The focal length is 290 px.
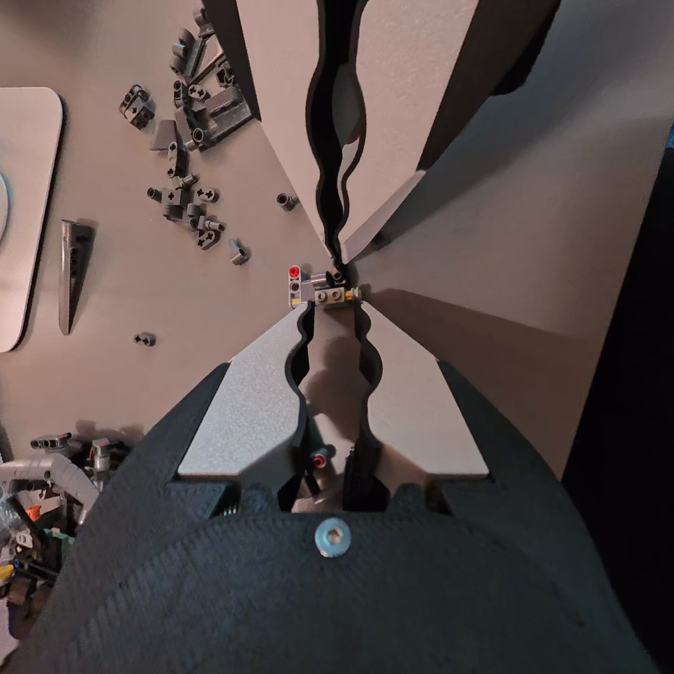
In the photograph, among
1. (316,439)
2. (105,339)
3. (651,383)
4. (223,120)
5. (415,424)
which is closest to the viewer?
(415,424)

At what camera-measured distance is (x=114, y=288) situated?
0.21 m

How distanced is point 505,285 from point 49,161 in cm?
34.9

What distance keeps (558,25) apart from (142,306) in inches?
10.71

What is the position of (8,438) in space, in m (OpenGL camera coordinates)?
(-0.285, -0.088, -0.252)

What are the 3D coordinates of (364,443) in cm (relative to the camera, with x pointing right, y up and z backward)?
(0.7, -2.7, -7.3)

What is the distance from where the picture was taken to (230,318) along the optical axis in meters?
0.18

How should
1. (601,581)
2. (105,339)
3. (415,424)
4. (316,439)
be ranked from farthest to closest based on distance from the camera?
(105,339), (316,439), (415,424), (601,581)

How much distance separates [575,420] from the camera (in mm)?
123

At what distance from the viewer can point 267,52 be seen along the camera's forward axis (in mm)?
82

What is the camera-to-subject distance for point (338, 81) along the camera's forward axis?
97 millimetres

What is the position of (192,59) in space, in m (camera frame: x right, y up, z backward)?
(-0.093, 0.179, -0.187)

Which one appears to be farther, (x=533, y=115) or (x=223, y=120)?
(x=223, y=120)

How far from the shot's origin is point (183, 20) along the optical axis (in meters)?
0.20

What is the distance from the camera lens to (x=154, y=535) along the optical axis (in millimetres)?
53

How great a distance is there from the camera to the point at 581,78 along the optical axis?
0.12 meters

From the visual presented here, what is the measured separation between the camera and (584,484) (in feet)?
0.40

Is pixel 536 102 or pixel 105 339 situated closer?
pixel 536 102

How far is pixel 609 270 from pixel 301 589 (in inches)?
6.10

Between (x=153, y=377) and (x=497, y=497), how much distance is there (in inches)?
8.35

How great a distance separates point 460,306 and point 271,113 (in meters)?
0.11

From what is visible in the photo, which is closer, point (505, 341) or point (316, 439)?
point (505, 341)

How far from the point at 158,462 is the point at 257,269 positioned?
13.0 cm
